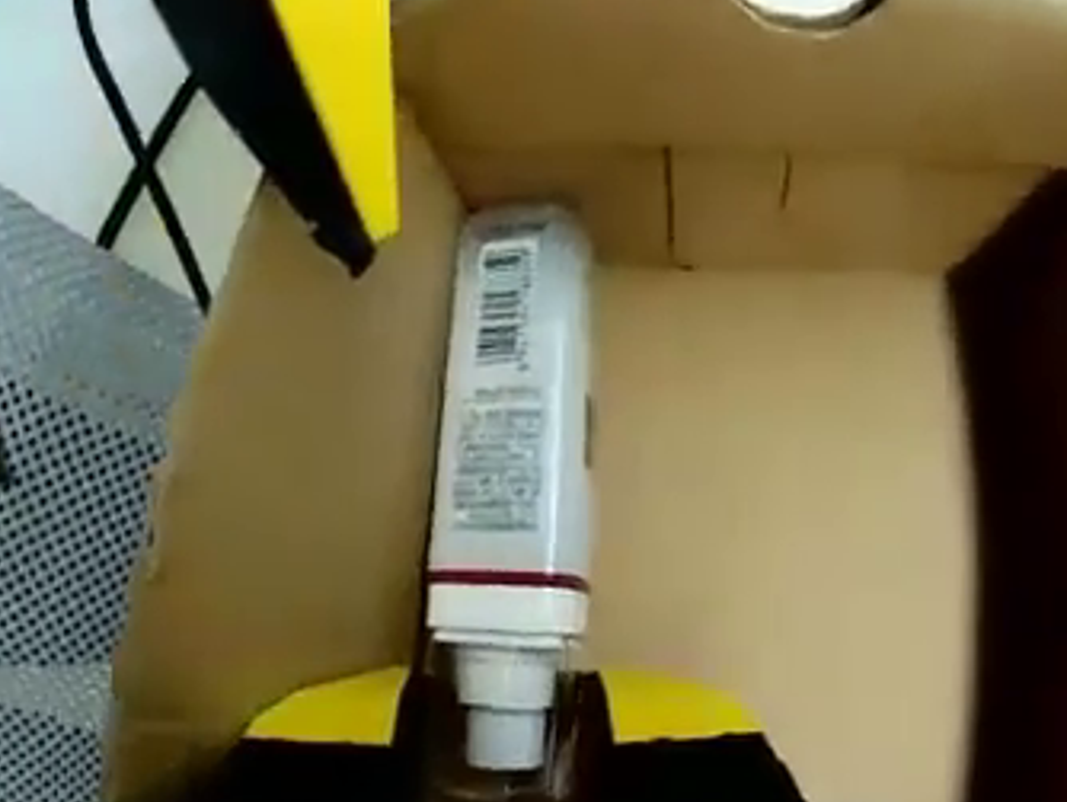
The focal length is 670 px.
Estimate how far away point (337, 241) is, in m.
0.069
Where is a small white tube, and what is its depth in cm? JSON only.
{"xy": [509, 535], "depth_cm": 12.0}
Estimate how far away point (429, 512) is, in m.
0.133
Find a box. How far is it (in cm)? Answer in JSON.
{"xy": [1014, 455], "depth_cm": 11.9}
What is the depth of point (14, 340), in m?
0.148
